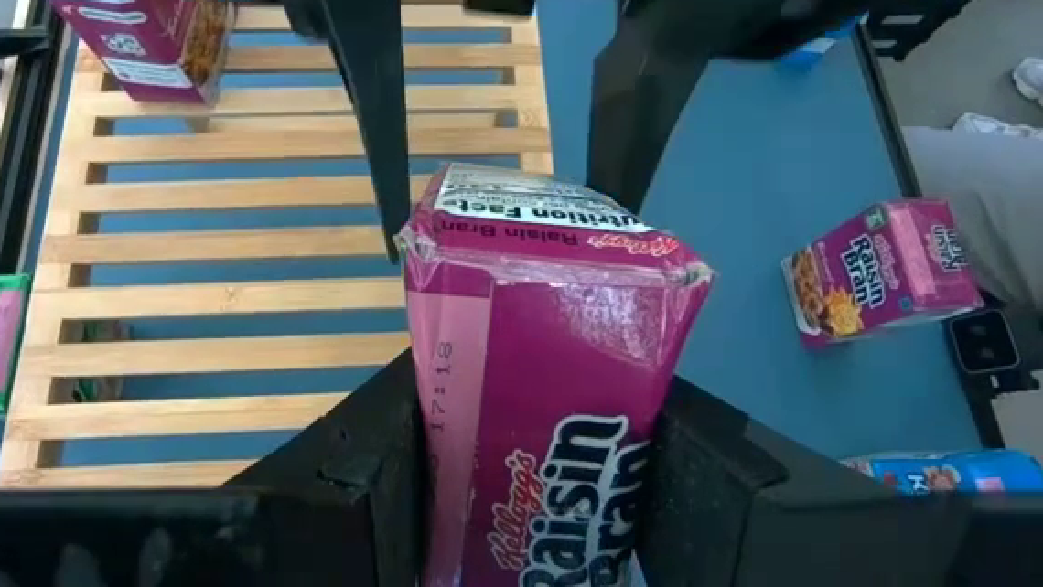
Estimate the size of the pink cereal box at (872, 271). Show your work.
Physical span ≈ 12.1 cm
Endpoints: (789, 294), (960, 247)
Span in pixels = √((960 - 789)² + (294 - 247)²) = 177 px
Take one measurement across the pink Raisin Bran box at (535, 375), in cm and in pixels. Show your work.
Physical span ≈ 3.2 cm
Endpoints: (418, 375), (670, 375)
Span in pixels = 670 - 418 = 252 px
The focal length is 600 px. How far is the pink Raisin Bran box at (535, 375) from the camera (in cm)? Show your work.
Depth = focal length · physical span / span in pixels = 600 · 3.2 / 252 = 7.6 cm
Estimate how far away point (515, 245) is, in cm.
7.3
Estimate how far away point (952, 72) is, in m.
1.529
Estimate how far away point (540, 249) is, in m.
0.073
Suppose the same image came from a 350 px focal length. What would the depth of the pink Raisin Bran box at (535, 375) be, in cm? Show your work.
Depth = focal length · physical span / span in pixels = 350 · 3.2 / 252 = 4.4 cm
